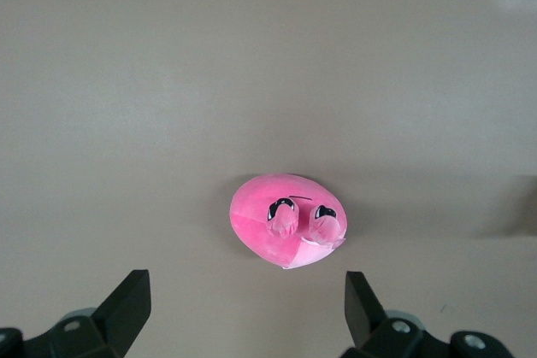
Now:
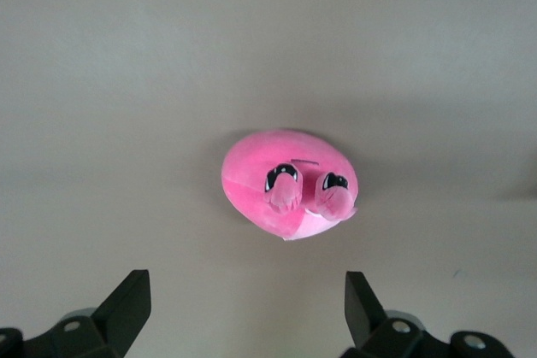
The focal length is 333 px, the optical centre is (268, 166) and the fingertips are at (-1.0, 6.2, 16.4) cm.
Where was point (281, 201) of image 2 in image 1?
[281, 226]
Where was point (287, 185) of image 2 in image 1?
[286, 213]
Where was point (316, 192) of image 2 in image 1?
[310, 221]
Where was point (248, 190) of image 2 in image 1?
[253, 221]
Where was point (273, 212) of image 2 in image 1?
[274, 238]
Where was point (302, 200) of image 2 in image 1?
[298, 227]
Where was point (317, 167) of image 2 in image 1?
[311, 202]
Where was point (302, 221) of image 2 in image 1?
[299, 249]
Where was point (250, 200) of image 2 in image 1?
[254, 230]
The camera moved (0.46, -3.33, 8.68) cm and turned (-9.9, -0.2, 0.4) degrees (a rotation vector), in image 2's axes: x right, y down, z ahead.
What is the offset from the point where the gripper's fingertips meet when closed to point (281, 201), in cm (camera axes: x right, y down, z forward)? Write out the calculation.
In image 1: (281, 226)
Lens distortion: small
Without the rotation = (281, 226) rotated by (9.9, 0.2, -0.4) degrees = (282, 168)
Disparity in y = 168 - 201 = -33 px
Pixels from centre = 168 - 166 = 2 px
Depth = (focal length * move down - pixels from centre * move ahead) / disparity = (333 * (-3.33) - 2 * 8.68) / (-33) = (-1108.89 - 17.36) / (-33) = -1126.25 / (-33) = 34.1 cm
Right of the camera = (x - centre x) * depth / focal length = (281 - 268) * 34.1 / 333 = 1.3 cm
Down from the camera = (y - centre y) * depth / focal length = (201 - 166) * 34.1 / 333 = 3.6 cm
Offset = (right, down, depth) - fingertips = (1.3, 3.6, 34.1) - (-1.0, 6.2, 16.4) = (2.3, -2.6, 17.7) cm
If I closed now, would that point be between the fingertips? no
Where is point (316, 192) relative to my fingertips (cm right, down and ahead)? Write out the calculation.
In image 1: (310, 221)
Lens distortion: small
Without the rotation = (310, 221) rotated by (9.9, 0.2, -0.4) degrees = (311, 163)
Disparity in y = 163 - 192 = -29 px
Pixels from centre = 163 - 166 = -3 px
Depth = (focal length * move down - pixels from centre * move ahead) / disparity = (333 * (-3.33) - (-3) * 8.68) / (-29) = (-1108.89 - (-26.04)) / (-29) = -1082.85 / (-29) = 37.3 cm
Right of the camera = (x - centre x) * depth / focal length = (316 - 268) * 37.3 / 333 = 5.4 cm
Down from the camera = (y - centre y) * depth / focal length = (192 - 166) * 37.3 / 333 = 2.9 cm
Offset = (right, down, depth) - fingertips = (5.4, 2.9, 37.3) - (-1.0, 6.2, 16.4) = (6.4, -3.3, 20.9) cm
If I closed now, would that point be between the fingertips? no
